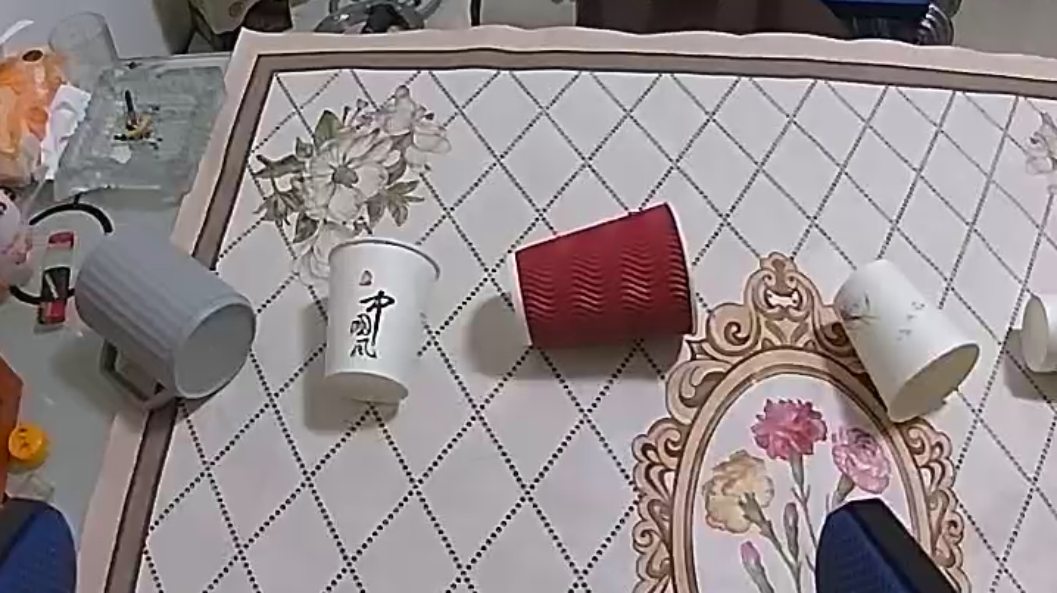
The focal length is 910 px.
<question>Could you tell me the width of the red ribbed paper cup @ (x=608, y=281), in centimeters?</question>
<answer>My estimate is 7.2cm.</answer>
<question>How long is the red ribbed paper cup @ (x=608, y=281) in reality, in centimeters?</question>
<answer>10.5cm or so.</answer>
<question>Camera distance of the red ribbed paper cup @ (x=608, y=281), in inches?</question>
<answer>Maybe 20.8in.</answer>
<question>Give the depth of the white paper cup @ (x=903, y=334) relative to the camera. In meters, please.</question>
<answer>About 0.493m from the camera.</answer>
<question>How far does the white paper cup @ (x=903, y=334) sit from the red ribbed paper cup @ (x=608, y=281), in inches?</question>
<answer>It's about 7.3in.</answer>
